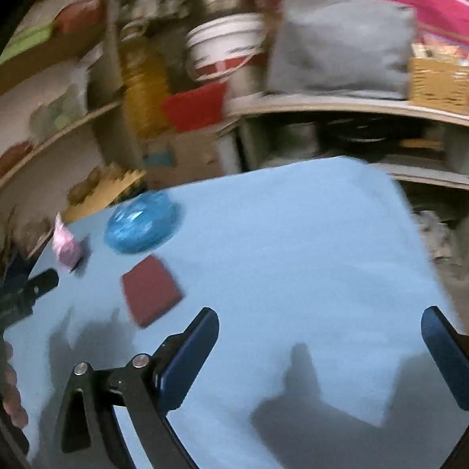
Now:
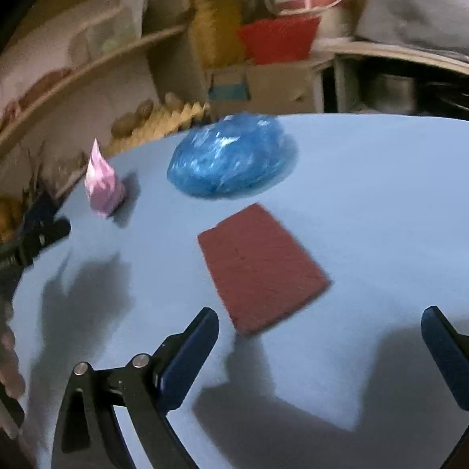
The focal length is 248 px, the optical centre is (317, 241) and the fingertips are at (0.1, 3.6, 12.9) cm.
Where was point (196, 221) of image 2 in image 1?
[123, 268]
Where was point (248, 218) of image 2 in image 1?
[147, 265]
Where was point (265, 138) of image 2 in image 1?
[159, 209]
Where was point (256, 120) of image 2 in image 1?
[155, 197]
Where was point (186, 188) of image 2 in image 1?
[116, 248]
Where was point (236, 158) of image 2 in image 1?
[142, 226]
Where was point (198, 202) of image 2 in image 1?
[125, 257]
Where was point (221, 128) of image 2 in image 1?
[134, 204]
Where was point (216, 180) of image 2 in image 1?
[131, 242]
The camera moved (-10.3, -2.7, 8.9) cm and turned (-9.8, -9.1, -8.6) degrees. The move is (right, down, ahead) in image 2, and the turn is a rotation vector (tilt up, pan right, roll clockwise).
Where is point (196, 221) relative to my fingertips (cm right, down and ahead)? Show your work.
Same point in image 1: (123, 268)
Lens distortion: too large to triangulate
Estimated depth ≈ 18.3 cm
Right of the camera ≈ -9.7 cm
Down from the camera ≈ -1.6 cm
Offset = (right, down, depth) - fingertips = (-9.7, -1.6, 18.3) - (0.1, 3.6, 12.9) = (-9.8, -5.2, 5.4) cm
Between the fingers? no
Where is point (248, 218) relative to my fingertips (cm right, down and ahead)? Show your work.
Same point in image 1: (147, 265)
Lens distortion: too large to triangulate
Estimated depth ≈ 16.5 cm
Right of the camera = (x - centre x) * depth / focal length = (248 - 317) * 16.5 / 248 = -4.6 cm
Down from the camera = (y - centre y) * depth / focal length = (218 - 241) * 16.5 / 248 = -1.5 cm
Offset = (right, down, depth) - fingertips = (-4.6, -1.5, 16.5) - (0.1, 3.6, 12.9) = (-4.7, -5.1, 3.6) cm
Between the fingers? no
